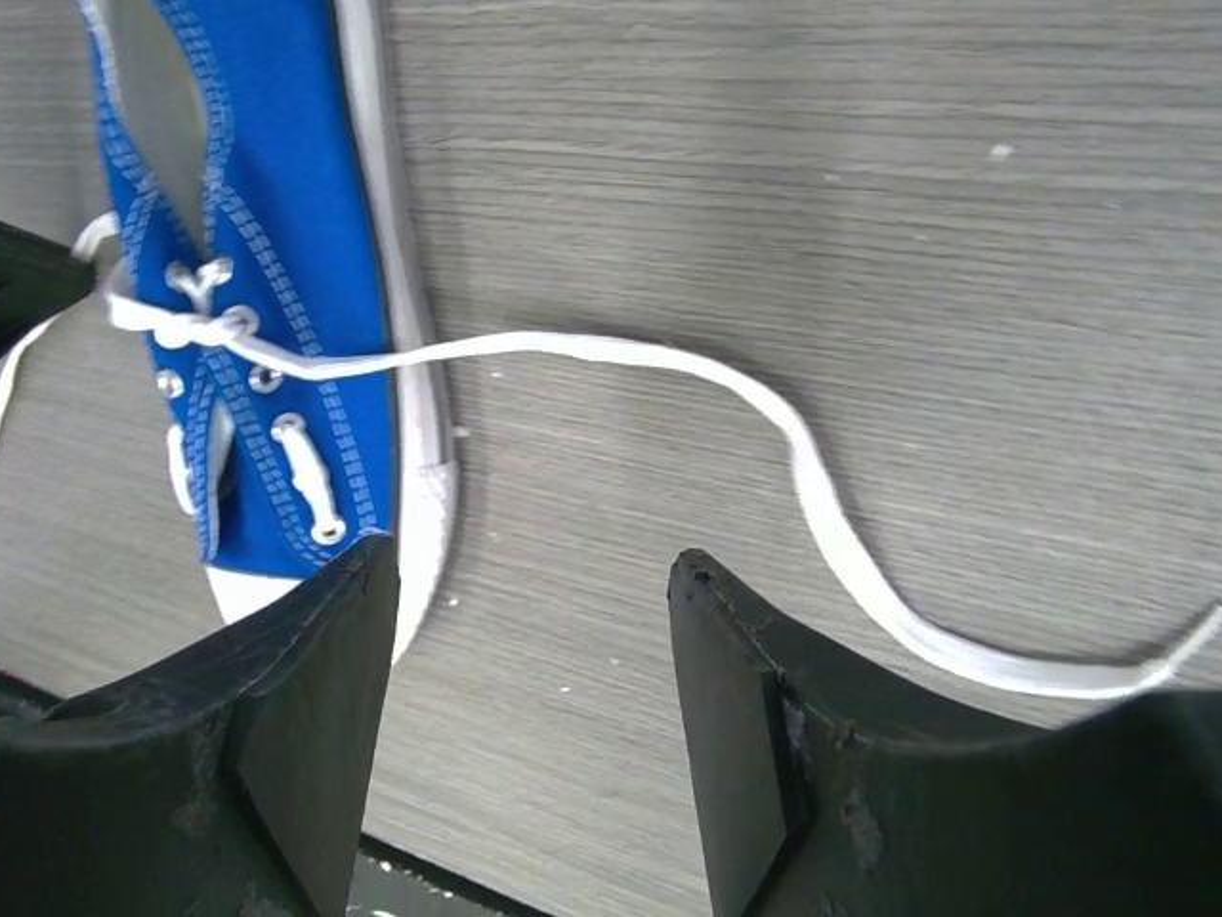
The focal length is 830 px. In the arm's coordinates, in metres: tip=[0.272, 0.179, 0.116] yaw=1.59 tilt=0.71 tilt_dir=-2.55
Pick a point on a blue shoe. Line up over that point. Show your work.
Blue shoe: pixel (247, 132)
Spot straight below the gripper: (687, 425)
Error right in the picture: about -0.116 m
Error up in the picture: about 0.079 m
Picture right, in the arm's axes = (cos(yaw), sin(yaw)) = (cos(1.59), sin(1.59)) = (-0.019, 1.000)
Picture up, in the arm's axes = (-sin(yaw), cos(yaw)) = (-1.000, -0.019)
Move = error right * picture right + error up * picture up = -0.116 * (-0.019, 1.000) + 0.079 * (-1.000, -0.019) = (-0.077, -0.118) m
Goal = tip + move = (0.272, 0.179) + (-0.077, -0.118) = (0.195, 0.061) m
Distance to move = sqrt((-0.077)^2 + (-0.118)^2) = 0.141 m
Lined up before moving (within 0.02 m)? 0.141 >= 0.02, so no
